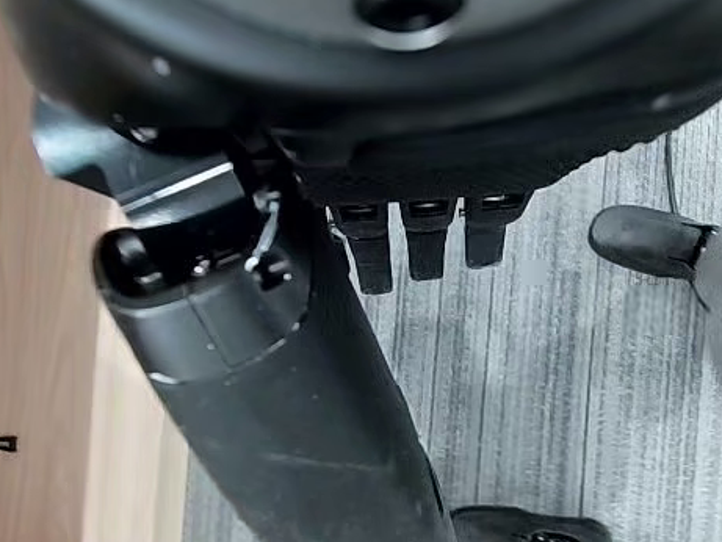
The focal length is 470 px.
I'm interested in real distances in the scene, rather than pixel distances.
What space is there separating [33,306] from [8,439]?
0.163m

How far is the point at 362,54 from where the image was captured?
4.8 centimetres

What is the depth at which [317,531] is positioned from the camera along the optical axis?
0.230 ft

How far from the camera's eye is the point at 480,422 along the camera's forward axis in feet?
1.872

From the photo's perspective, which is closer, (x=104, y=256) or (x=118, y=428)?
(x=104, y=256)

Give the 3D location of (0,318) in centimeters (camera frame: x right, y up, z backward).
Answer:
(-43.1, -5.8, -57.7)

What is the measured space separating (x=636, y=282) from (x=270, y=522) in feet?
1.898

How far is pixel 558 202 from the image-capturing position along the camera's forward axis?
1.918 feet

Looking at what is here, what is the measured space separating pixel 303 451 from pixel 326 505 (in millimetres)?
11

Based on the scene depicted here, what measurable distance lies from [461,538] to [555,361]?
23.6 centimetres

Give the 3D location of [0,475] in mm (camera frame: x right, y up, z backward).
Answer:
(-429, -243, -552)

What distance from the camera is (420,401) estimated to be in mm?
593

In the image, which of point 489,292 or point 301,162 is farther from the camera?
point 489,292

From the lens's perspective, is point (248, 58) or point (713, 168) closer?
point (248, 58)

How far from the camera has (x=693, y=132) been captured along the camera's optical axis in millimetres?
558

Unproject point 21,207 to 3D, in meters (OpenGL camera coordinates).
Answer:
(-0.402, 0.073, -0.584)

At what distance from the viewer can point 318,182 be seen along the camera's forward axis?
7.3cm

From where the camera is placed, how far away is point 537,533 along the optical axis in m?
0.493

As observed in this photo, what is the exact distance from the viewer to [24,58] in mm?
55

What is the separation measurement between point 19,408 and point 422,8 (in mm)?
677
